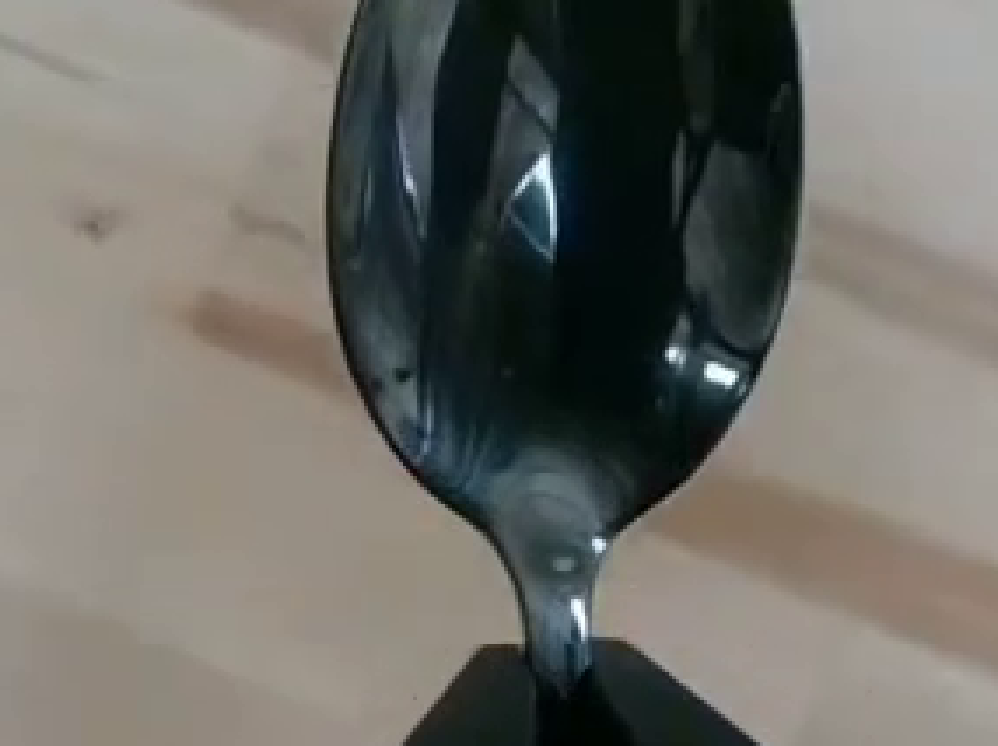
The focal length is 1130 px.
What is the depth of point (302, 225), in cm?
16.3
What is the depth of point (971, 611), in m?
0.178
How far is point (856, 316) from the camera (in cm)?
17.0
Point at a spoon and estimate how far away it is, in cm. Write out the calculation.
Position in the image: (569, 138)
Endpoints: (330, 278), (786, 278)
Size in pixels = 786 − 330 = 456 px
True size ≈ 4.0 cm
Depth = focal length × true size / size in pixels = 1130 × 4.0 / 456 = 9.9 cm
